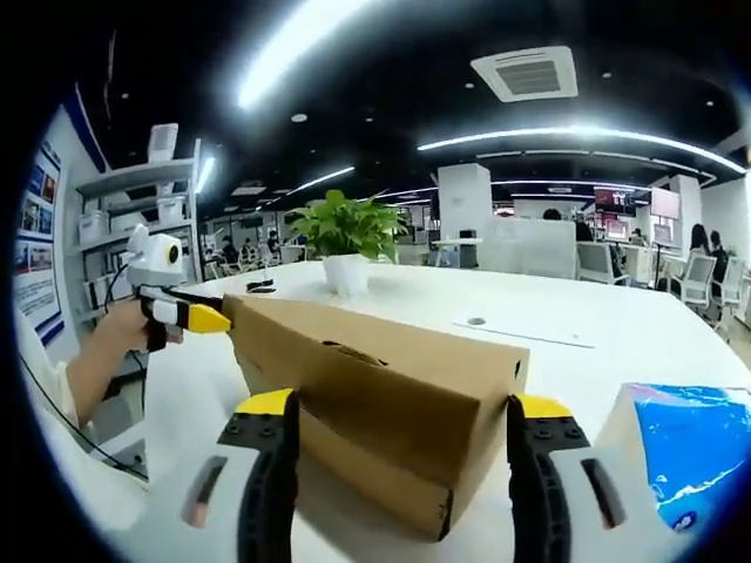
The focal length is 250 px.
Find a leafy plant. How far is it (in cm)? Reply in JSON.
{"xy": [340, 225], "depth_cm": 70.7}
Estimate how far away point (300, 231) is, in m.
0.775
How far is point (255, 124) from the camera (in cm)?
247.8
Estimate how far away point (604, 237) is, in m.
2.333
